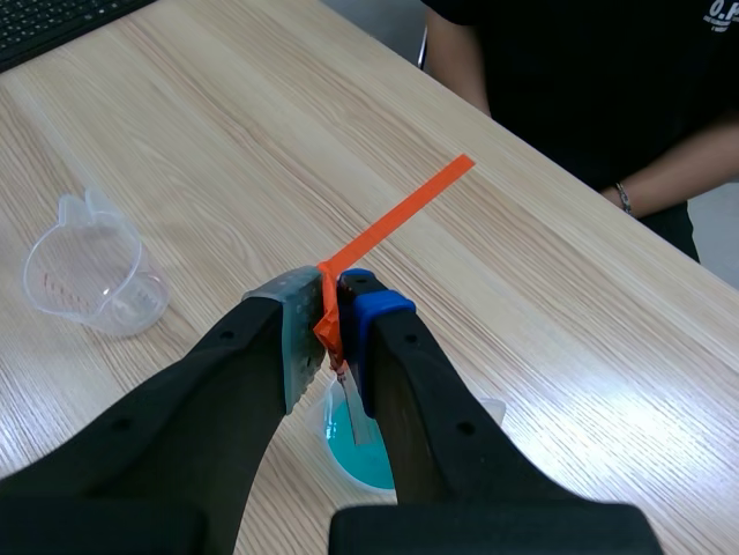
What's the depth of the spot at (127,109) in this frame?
Approx. 547 mm
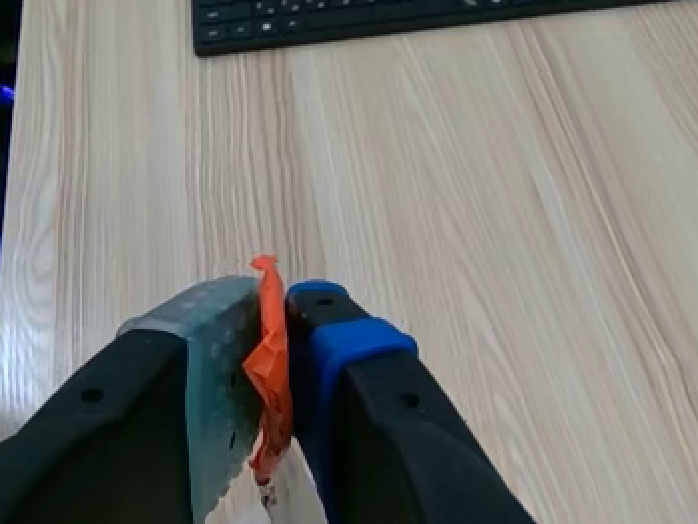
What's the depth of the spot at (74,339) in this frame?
Approx. 458 mm
